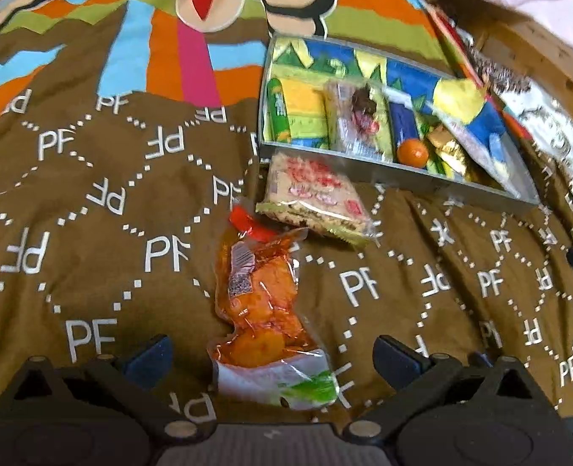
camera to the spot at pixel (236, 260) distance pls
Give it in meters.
Approx. 0.190 meters.
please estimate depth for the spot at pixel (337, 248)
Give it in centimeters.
Approx. 22.0 centimeters.
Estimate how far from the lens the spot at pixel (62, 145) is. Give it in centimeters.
Approx. 18.4 centimeters.
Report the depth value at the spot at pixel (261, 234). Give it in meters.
Approx. 0.215 meters.
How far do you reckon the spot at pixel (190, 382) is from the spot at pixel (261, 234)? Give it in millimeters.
Approx. 109 millimeters.
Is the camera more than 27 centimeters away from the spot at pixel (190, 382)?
No.
